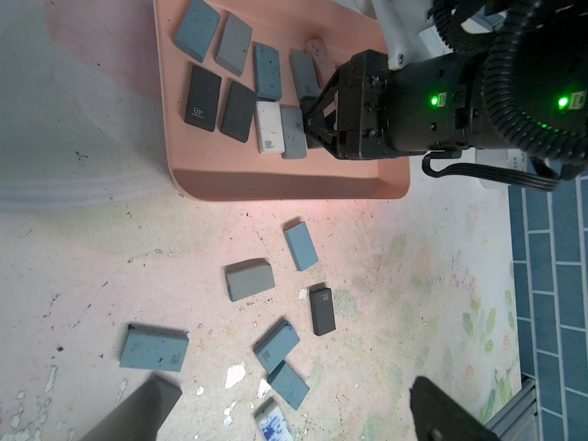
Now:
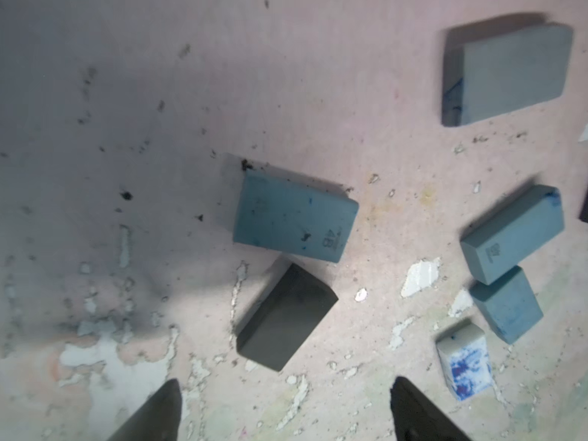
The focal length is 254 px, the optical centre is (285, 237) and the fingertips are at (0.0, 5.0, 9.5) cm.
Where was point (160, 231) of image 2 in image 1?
[75, 366]
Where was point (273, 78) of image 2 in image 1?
[146, 289]
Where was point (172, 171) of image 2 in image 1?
[89, 334]
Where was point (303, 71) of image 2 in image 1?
[161, 286]
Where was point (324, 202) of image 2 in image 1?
[170, 340]
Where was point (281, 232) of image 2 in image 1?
[146, 359]
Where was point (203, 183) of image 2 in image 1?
[106, 337]
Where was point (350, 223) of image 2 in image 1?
[185, 350]
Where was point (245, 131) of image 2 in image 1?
[131, 312]
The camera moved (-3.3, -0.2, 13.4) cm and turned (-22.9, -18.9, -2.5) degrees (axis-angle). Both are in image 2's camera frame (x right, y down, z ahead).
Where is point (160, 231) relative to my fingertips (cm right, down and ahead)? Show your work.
In image 1: (75, 366)
Lens distortion: small, but non-square pixels can throw off triangulation
Depth by eye ≈ 9.1 cm
Right of the camera = (x − centre x) × depth / focal length = (160 − 285) × 9.1 / 254 = -4.5 cm
Down from the camera = (y − centre y) × depth / focal length = (231 − 237) × 9.1 / 254 = -0.2 cm
Offset = (right, down, depth) − fingertips = (-4.5, -0.2, 9.1) − (0.0, 5.0, 9.5) = (-4.5, -5.2, -0.4) cm
Between the fingers? no
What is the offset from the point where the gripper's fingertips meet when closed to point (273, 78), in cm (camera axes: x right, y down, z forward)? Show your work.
In image 1: (146, 289)
Lens distortion: small, but non-square pixels can throw off triangulation
Depth by eye ≈ 8.1 cm
Right of the camera ≈ -0.4 cm
Down from the camera ≈ -4.8 cm
Offset = (right, down, depth) − fingertips = (-0.4, -4.8, 8.1) − (0.0, 5.0, 9.5) = (-0.4, -9.8, -1.4) cm
Between the fingers? no
